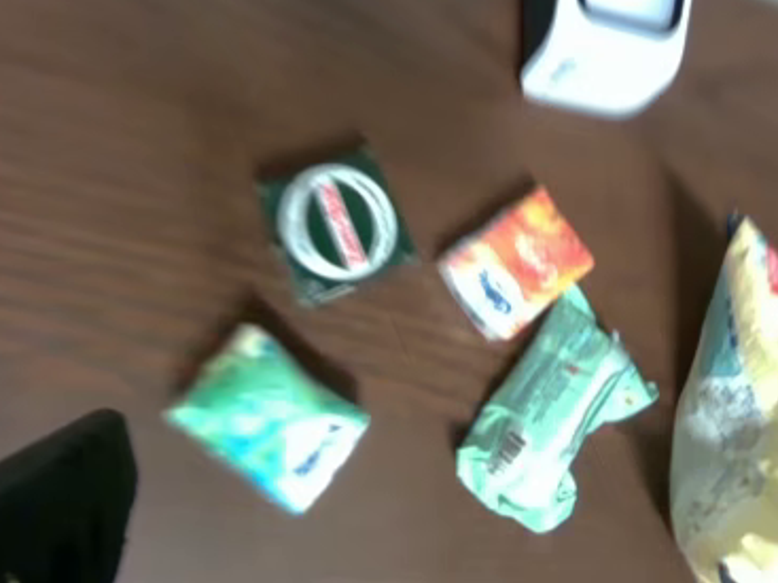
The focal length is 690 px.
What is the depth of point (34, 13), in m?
0.33
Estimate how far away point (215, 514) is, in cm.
31.1
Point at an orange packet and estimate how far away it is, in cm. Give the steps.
Location: (514, 266)
Endpoints: (462, 306), (570, 229)
Span in the image = sqrt((570 - 462)**2 + (306 - 229)**2) = 133 px
Actual span ~ 7.6 cm
Distance from the camera = focal length * actual span / span in the image = 690 * 7.6 / 133 = 39.4 cm
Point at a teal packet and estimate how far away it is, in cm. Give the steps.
Location: (575, 386)
Endpoints: (488, 507), (615, 338)
Span in the image = sqrt((615 - 488)**2 + (507 - 338)**2) = 211 px
Actual span ~ 11.2 cm
Distance from the camera = focal length * actual span / span in the image = 690 * 11.2 / 211 = 36.6 cm
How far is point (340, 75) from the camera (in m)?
0.39
